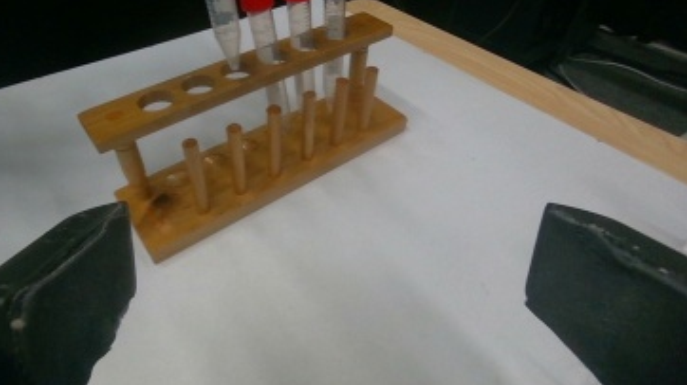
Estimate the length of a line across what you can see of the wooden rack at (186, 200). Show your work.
True size ≈ 19.3 cm
Opposite edges: (129, 182), (372, 67)
Size in the image = √((372 - 129)² + (182 - 67)²) = 269 px
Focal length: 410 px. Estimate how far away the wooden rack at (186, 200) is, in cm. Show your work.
Depth = focal length · true size / size in the image = 410 · 19.3 / 269 = 29.4 cm
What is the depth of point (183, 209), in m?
0.29
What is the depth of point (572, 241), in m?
0.07
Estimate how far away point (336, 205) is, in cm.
31.0
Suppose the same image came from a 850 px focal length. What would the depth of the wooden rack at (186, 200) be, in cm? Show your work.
Depth = focal length · true size / size in the image = 850 · 19.3 / 269 = 61.0 cm
